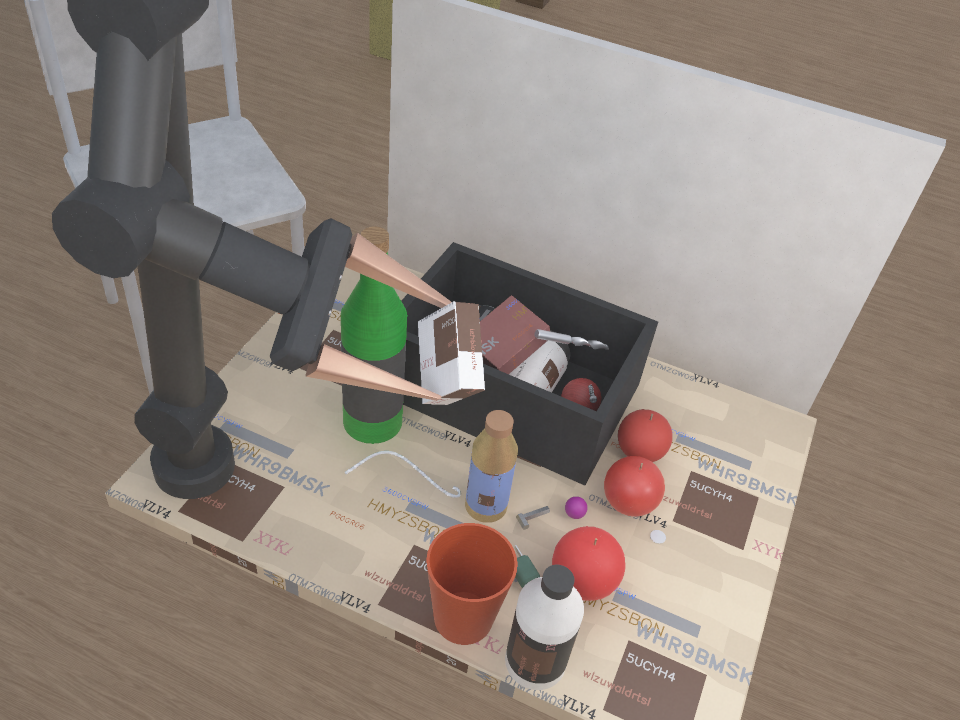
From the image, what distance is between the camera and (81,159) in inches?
83.04

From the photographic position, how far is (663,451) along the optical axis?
1.156m

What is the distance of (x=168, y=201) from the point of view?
28.53 inches

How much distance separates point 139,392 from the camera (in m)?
2.244

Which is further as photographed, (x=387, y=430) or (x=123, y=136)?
(x=387, y=430)

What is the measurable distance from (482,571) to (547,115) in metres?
0.685

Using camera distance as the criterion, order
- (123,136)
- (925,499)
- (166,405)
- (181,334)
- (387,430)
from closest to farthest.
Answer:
(123,136) → (181,334) → (166,405) → (387,430) → (925,499)

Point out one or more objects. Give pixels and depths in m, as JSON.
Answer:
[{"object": "bottle", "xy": [544, 629], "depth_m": 0.881}]

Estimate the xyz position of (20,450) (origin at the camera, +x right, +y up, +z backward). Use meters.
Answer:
(-1.034, -0.204, -2.094)

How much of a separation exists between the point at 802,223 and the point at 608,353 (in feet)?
1.081

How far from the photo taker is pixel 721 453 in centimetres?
121.2

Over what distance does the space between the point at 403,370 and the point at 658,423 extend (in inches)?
12.70

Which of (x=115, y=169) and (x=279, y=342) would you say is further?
(x=279, y=342)

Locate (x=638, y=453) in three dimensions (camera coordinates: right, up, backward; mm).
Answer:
(196, -116, -1154)

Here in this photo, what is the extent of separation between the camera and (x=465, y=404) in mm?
1162

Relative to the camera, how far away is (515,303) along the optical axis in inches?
46.94

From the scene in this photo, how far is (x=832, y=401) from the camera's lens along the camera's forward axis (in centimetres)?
243.3

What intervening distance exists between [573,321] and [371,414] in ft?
1.008
